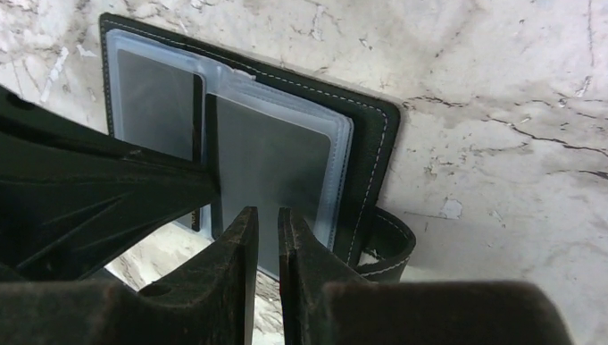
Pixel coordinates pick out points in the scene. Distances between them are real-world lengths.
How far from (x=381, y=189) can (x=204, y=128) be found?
8.4 centimetres

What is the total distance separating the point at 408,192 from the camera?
142 millimetres

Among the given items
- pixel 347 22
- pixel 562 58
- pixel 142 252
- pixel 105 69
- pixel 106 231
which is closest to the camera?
pixel 562 58

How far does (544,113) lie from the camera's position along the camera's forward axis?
0.111 meters

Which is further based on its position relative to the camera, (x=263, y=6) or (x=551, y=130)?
(x=263, y=6)

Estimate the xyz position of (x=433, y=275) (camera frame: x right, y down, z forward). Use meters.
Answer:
(0.049, 0.039, 0.149)

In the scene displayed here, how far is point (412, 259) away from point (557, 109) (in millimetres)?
72

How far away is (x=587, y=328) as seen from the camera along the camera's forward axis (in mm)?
126

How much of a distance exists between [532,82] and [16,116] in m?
0.163

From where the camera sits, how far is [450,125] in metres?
0.125

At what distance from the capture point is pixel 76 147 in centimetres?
13.7

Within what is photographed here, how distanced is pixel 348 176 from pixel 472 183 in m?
0.043

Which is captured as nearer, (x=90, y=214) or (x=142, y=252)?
(x=90, y=214)

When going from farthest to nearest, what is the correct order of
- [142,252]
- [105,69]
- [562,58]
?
[142,252] > [105,69] > [562,58]

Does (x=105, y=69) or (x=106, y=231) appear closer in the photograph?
(x=106, y=231)

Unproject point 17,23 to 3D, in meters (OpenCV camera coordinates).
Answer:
(-0.189, -0.098, 0.242)

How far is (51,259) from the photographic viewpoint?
0.150 m

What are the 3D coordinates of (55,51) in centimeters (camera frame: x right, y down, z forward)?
(-15.4, -7.5, 23.0)

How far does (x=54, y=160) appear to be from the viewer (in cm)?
12.6

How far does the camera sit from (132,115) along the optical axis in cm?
19.6

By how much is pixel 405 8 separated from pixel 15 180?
132 millimetres

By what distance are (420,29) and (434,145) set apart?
3.7 centimetres

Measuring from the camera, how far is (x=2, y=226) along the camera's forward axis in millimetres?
132
